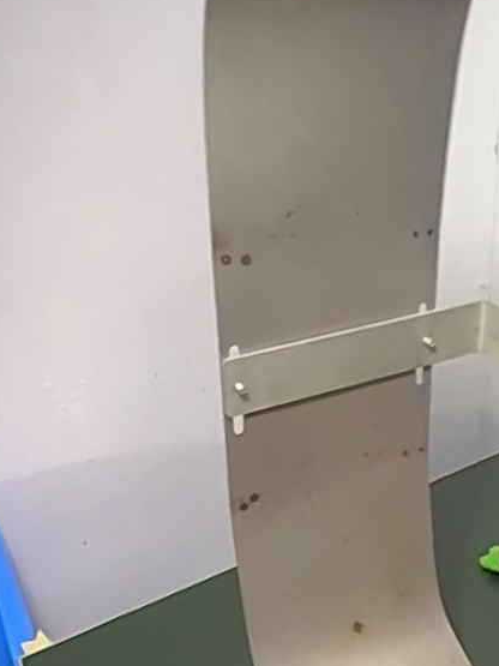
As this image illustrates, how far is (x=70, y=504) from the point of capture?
85.2cm

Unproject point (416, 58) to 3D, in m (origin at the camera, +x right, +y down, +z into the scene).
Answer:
(0.073, -0.119, 0.330)

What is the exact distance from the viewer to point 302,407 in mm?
373

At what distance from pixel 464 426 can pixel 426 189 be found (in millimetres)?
696

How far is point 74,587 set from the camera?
88.8 centimetres

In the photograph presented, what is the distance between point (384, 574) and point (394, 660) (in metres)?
0.046

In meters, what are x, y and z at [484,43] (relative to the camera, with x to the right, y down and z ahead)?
(0.252, -0.310, 0.815)

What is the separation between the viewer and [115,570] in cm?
90.1

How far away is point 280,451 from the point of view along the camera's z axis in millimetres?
380

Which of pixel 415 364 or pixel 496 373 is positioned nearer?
pixel 415 364

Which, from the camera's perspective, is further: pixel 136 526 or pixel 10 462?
pixel 136 526

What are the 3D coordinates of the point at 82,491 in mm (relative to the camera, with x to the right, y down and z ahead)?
(-189, 180, 852)

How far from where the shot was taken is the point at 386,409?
396mm

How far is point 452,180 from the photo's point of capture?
92.1 centimetres

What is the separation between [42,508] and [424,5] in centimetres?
69.2

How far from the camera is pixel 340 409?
0.385 metres

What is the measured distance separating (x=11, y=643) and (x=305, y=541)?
0.539m

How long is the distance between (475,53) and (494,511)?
1.607 feet

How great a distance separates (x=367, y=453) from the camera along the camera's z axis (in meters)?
0.404

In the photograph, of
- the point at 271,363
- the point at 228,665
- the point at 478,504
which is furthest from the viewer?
the point at 478,504

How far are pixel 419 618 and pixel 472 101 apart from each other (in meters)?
0.624

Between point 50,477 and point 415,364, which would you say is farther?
point 50,477

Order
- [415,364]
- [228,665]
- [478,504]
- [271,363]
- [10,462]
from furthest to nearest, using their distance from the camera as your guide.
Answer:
[10,462], [478,504], [228,665], [415,364], [271,363]
